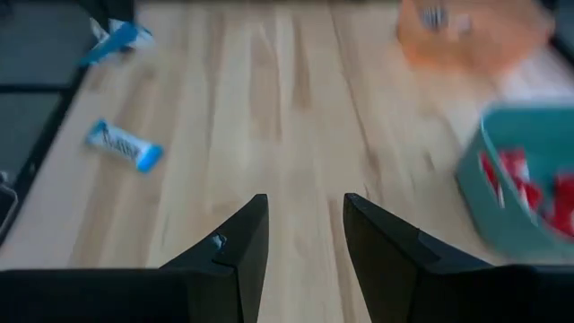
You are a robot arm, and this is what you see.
> Let me know the depth of the surface at 375,56. No need to be exact. Reply in plain English.
18 in.
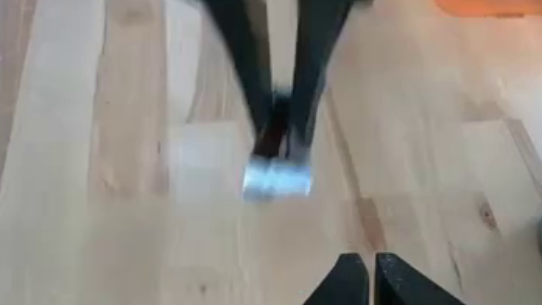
> Let me know the depth of the surface at 147,94. No need to be exact. Reply in plain English.
13 in.
